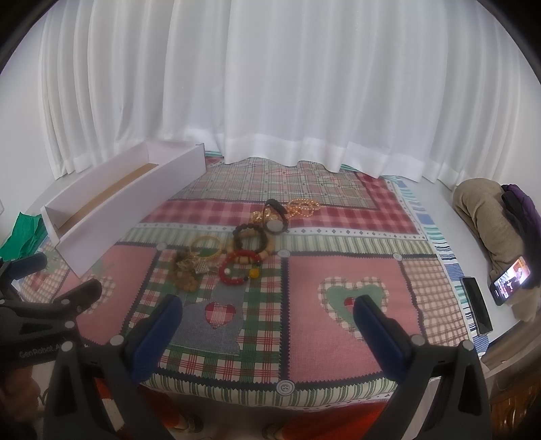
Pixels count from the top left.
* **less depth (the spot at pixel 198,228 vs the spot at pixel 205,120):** the spot at pixel 198,228
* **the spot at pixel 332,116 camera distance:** 0.544 meters
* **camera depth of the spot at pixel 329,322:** 0.279 meters
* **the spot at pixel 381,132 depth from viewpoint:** 0.539 meters
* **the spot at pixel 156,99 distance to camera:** 0.572 meters
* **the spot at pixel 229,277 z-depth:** 0.338 meters
